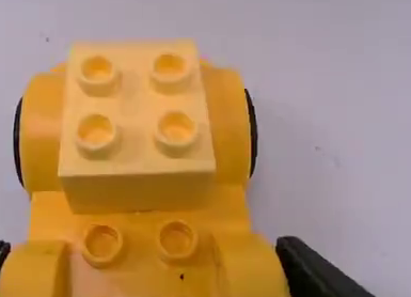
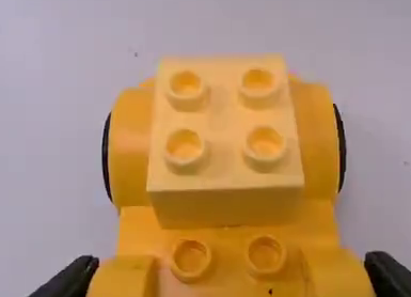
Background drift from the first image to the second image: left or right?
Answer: Right
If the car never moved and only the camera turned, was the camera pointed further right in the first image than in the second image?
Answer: Yes
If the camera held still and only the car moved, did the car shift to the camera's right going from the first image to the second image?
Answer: Yes
